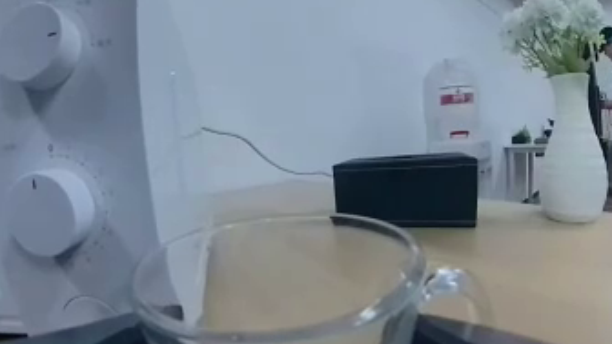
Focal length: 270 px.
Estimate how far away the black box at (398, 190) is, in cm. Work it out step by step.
Actual size ≈ 19.8 cm
Edge pixels: (336, 190), (476, 190)
Size in pixels = 476 - 336 = 140 px
Distance from the camera = focal length × actual size / size in pixels = 270 × 19.8 / 140 = 38.2 cm
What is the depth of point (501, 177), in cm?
222.6
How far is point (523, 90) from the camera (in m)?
2.547
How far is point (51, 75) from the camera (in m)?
0.095
